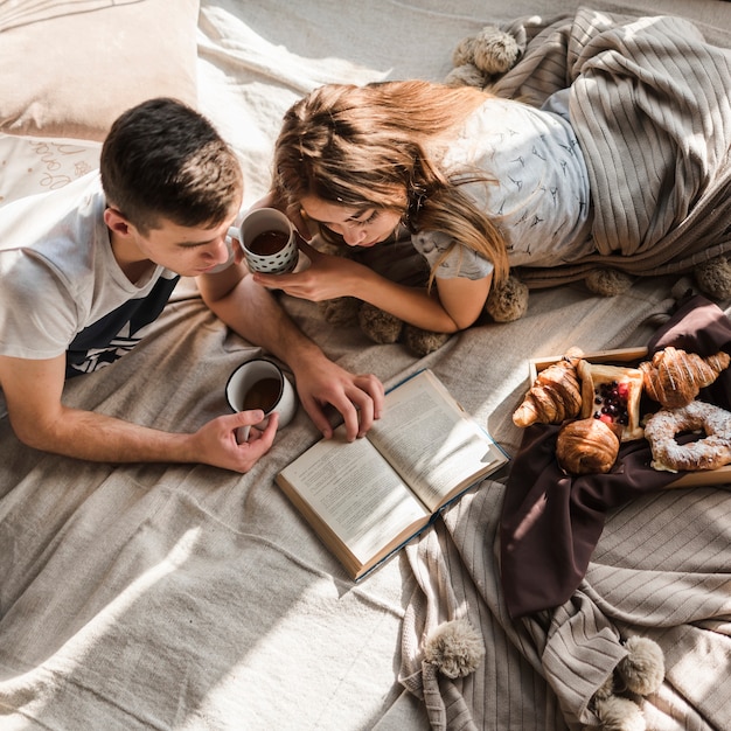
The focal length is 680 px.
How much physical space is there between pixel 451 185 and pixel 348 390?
0.47 metres

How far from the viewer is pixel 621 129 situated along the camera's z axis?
1409 mm

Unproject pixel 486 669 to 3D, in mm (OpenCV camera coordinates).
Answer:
(215, 541, 1211)

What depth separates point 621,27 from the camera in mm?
1453

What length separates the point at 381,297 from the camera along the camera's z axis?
1432mm

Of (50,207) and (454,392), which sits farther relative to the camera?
(454,392)

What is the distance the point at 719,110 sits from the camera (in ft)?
4.47

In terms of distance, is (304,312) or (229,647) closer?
(229,647)

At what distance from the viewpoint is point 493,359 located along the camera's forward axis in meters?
1.49

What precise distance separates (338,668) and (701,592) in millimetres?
652

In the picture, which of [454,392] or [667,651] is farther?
[454,392]

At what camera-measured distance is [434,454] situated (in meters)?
1.38

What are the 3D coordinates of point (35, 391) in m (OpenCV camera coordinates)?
(-0.62, 0.05, 1.28)

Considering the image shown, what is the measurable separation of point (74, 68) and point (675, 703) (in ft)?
5.59

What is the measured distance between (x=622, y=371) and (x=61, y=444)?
114 centimetres

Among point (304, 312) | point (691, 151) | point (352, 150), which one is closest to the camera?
point (352, 150)

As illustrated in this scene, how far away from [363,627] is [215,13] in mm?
1642

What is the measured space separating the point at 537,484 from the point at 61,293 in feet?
3.05

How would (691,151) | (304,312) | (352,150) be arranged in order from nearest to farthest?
(352,150)
(691,151)
(304,312)

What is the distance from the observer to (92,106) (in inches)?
58.3

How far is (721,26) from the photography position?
162cm

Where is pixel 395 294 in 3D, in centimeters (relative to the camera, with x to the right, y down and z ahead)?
(6, -15, 143)

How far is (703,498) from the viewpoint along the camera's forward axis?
1280 millimetres
